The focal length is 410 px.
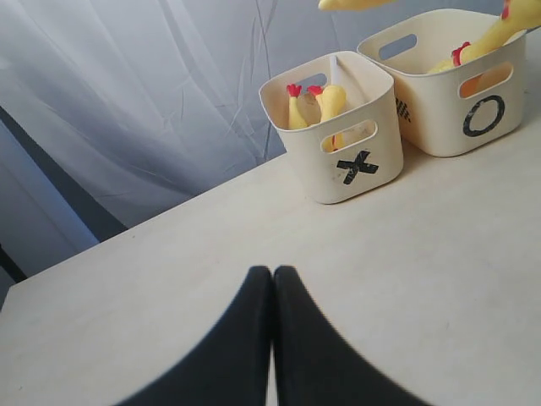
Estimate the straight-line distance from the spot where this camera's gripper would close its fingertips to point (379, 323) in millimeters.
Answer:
371

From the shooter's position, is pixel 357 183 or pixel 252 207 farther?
pixel 252 207

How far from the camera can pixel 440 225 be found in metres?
0.531

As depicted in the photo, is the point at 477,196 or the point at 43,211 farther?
the point at 43,211

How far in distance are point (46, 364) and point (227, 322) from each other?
0.620 meters

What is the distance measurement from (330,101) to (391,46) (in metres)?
0.221

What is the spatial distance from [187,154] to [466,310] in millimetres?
695

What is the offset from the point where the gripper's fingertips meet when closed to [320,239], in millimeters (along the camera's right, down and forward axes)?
(70, 47, 467)

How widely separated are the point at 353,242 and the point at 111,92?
1.941ft

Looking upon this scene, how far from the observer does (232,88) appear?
0.882 meters

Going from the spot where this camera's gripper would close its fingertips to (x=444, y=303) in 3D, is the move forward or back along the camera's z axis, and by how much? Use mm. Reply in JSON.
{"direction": "forward", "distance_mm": 324}

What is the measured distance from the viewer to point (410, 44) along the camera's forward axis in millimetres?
801

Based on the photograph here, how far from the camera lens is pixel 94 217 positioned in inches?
42.78

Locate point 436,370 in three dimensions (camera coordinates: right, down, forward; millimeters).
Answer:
(155, 174, 391)

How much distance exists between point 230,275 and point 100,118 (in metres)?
0.508

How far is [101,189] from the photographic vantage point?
1034 mm

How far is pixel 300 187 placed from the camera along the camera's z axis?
709mm

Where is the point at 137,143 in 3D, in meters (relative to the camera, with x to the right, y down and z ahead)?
(-0.299, -0.091, 0.943)

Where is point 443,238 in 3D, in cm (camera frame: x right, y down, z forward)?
(21.2, 6.8, 51.2)

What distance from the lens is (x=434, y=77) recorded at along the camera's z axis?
557mm

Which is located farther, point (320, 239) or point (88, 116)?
point (88, 116)

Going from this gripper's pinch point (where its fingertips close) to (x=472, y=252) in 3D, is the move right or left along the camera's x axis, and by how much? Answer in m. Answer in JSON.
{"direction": "right", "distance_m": 0.231}

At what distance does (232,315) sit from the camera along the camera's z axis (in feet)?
0.287

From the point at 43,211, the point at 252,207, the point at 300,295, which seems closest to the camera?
the point at 300,295

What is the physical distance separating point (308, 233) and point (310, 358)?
539 mm

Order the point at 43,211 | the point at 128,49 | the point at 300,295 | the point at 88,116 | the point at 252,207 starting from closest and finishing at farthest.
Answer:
the point at 300,295 → the point at 252,207 → the point at 128,49 → the point at 88,116 → the point at 43,211

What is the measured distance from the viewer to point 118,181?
1021mm
